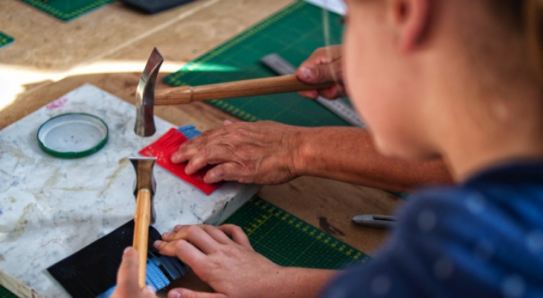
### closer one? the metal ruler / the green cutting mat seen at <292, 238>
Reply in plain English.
The green cutting mat is nearer.

